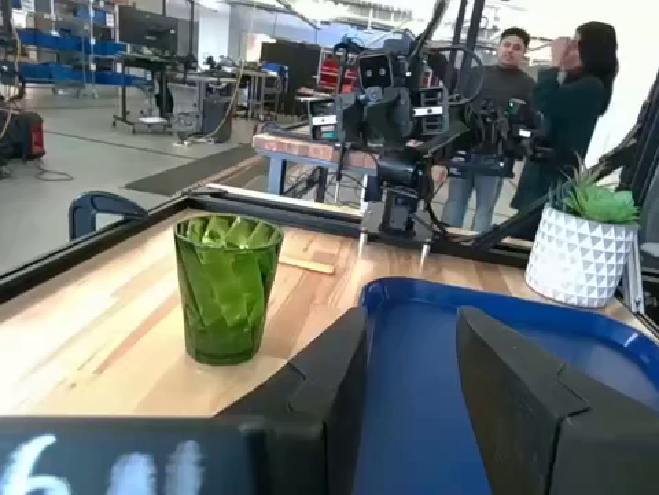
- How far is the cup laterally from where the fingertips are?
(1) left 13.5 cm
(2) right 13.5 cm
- (1)
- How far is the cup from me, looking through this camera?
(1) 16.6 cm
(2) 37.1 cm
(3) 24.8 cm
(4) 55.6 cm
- (2)
